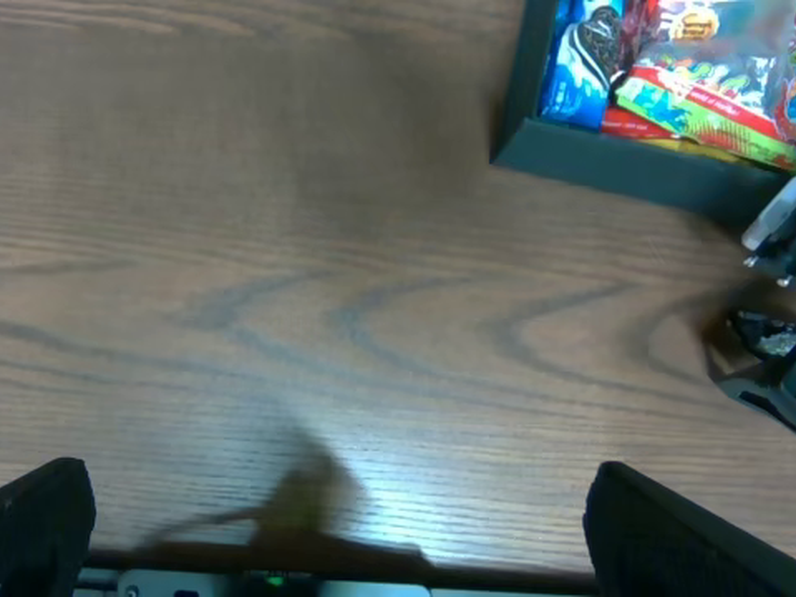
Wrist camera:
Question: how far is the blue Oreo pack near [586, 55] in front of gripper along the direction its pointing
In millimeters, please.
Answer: The gripper's remaining advance to be level with the blue Oreo pack near [586, 55] is 271 mm.

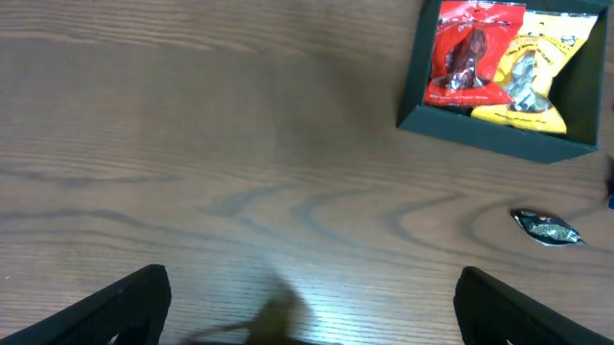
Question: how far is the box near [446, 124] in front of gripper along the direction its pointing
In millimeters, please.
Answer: The gripper's remaining advance to be level with the box near [446, 124] is 275 mm.

